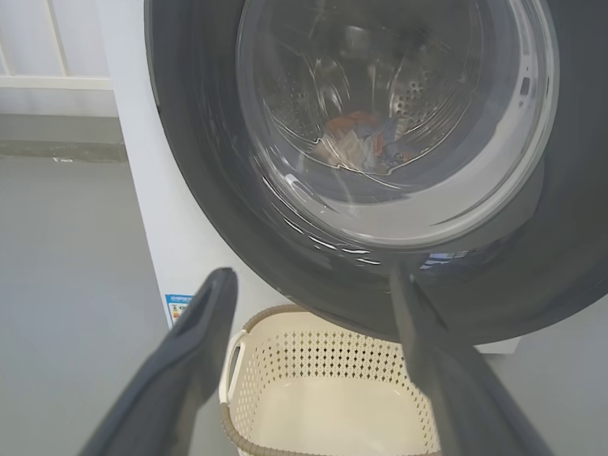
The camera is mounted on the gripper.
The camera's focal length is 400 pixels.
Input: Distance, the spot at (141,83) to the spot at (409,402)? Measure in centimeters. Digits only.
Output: 56.1
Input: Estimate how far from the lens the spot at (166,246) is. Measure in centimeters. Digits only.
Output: 55.1
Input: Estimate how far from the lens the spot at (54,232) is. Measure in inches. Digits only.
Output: 36.5
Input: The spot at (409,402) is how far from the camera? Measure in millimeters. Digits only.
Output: 601
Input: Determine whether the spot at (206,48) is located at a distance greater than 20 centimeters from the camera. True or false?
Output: true
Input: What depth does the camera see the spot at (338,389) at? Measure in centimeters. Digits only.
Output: 62.0
